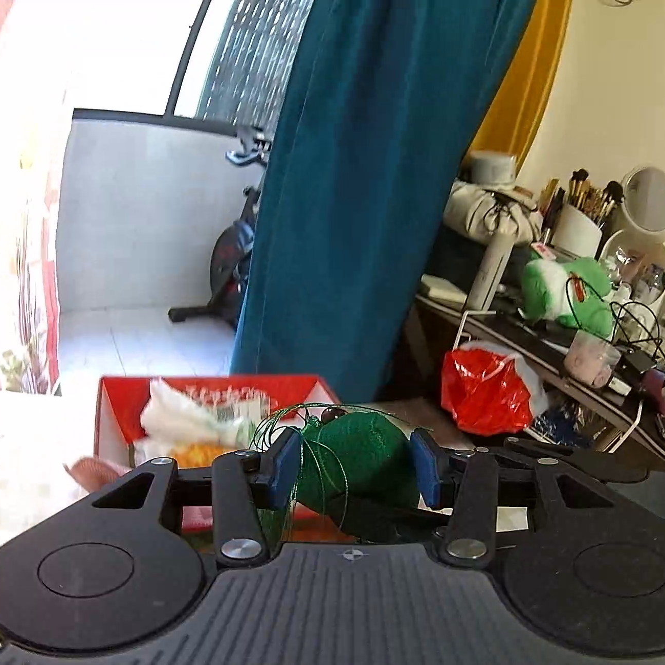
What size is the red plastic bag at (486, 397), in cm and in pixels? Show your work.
True size ≈ 13.4 cm
Opposite edges: (486, 350), (486, 435)
Size in pixels = 435 − 350 = 85 px
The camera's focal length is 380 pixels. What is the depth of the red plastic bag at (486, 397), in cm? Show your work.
Distance from the camera = focal length × true size / size in pixels = 380 × 13.4 / 85 = 59.9 cm
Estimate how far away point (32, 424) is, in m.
0.41
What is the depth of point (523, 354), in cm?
58.0
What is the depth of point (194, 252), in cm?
195.2
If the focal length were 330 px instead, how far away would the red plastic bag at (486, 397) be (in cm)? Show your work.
Distance from the camera = focal length × true size / size in pixels = 330 × 13.4 / 85 = 52.0 cm
